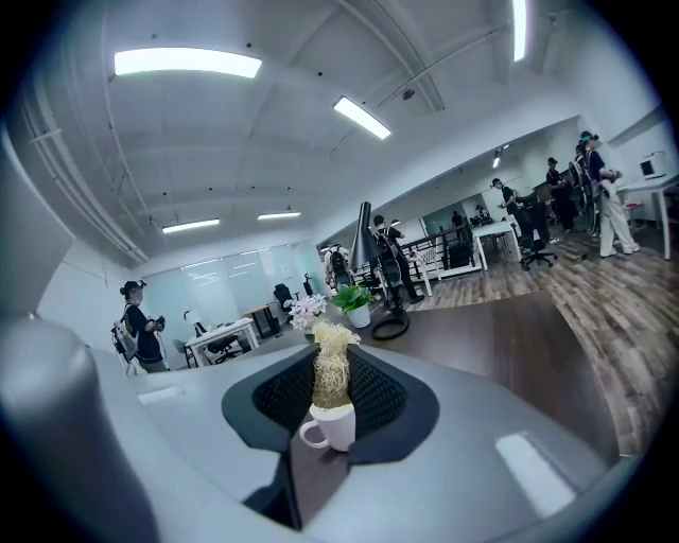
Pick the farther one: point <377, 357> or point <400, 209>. Point <400, 209>
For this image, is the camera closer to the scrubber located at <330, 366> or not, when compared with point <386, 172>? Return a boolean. True
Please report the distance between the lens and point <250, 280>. Approx. 4.22 m
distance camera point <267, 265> Approx. 4.65 m
